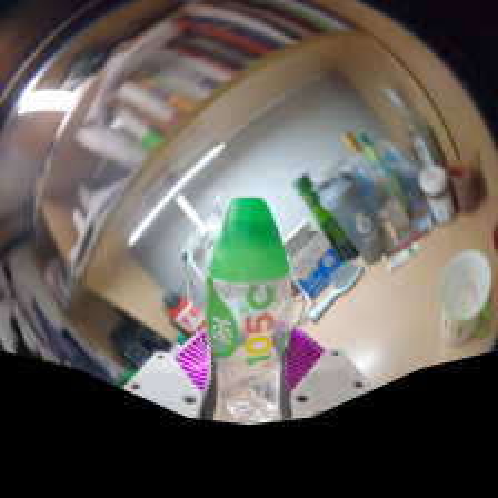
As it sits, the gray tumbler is 20.4 cm tall.
